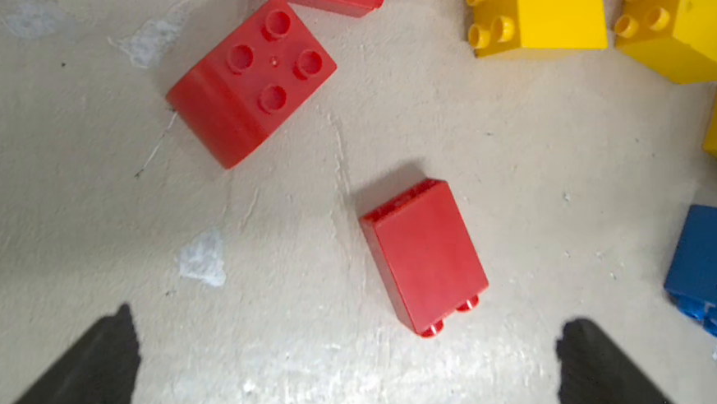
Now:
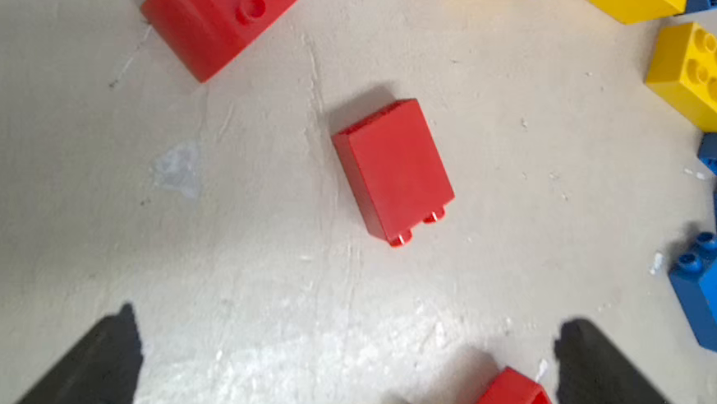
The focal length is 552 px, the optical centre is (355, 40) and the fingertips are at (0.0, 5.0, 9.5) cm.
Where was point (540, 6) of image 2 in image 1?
[583, 69]
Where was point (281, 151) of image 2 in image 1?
[306, 236]
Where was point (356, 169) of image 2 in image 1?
[383, 255]
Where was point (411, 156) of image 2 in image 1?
[441, 243]
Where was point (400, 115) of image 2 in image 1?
[429, 199]
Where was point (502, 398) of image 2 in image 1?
out of view
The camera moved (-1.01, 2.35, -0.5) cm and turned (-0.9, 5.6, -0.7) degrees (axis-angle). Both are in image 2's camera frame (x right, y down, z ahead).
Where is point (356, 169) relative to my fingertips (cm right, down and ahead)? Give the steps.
In image 1: (383, 255)
Lens distortion: small
With the camera's turn undone = (383, 255) rotated by (0.9, -5.6, 0.7) degrees = (326, 245)
Parallax in y = 245 - 169 = 76 px
Pixels from centre = 245 - 40 = 205 px
Depth = (focal length * move down - pixels from centre * move ahead) / parallax = (552 * 2.35 - 205 * (-0.5)) / 76 = (1297.2 - (-102.5)) / 76 = 1399.7 / 76 = 18.4 cm
Right of the camera ≈ 0.0 cm
Down from the camera ≈ 4.0 cm
From the fingertips = (right, down, depth) - fingertips = (0.0, 4.0, 18.4) - (0.0, 5.0, 9.5) = (0.0, -1.0, 8.9) cm
Between the fingers? no
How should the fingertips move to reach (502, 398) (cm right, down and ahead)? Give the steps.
In image 1: out of view, so can't triangulate
Depth by eye ≈ 20.3 cm
Right of the camera ≈ 5.4 cm
Down from the camera ≈ 12.3 cm
From the fingertips = (right, down, depth) - fingertips = (5.4, 12.3, 20.3) - (0.0, 5.0, 9.5) = (5.4, 7.3, 10.8) cm
Between the fingers? no
